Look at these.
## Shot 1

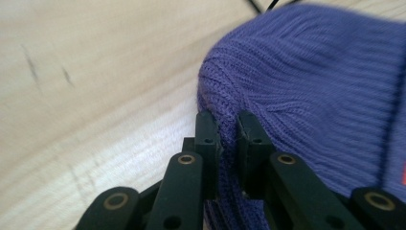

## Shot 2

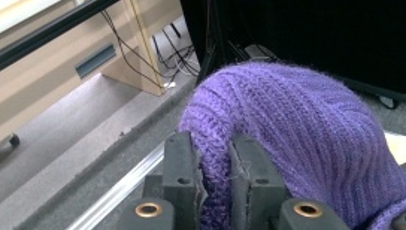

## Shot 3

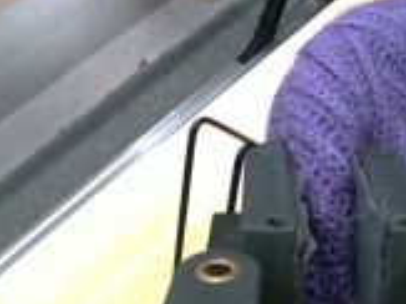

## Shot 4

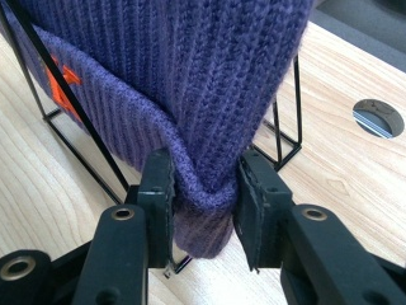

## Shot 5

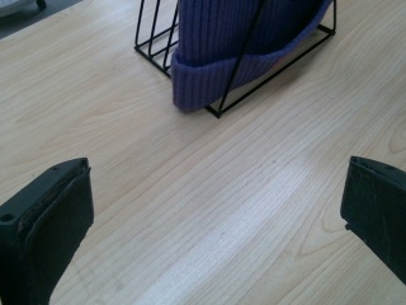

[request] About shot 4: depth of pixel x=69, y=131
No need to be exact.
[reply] 25 cm
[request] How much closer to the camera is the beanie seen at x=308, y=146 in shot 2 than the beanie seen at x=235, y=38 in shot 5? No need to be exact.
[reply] 11 cm
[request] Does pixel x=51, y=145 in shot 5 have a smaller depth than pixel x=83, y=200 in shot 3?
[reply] yes
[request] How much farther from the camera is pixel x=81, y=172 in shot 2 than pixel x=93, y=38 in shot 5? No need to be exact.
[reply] 105 cm
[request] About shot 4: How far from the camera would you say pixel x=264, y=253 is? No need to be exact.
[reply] 8 cm
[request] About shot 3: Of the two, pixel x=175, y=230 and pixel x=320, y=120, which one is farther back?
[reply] pixel x=175, y=230
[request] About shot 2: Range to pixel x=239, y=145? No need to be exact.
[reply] 10 cm
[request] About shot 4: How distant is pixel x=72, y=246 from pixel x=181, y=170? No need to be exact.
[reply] 16 cm
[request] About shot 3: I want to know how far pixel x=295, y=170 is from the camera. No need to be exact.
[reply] 10 cm
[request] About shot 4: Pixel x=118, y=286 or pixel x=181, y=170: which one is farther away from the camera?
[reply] pixel x=181, y=170
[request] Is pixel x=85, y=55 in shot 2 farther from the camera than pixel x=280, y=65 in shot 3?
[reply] yes
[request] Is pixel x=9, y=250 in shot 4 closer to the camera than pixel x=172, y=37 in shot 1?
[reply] no
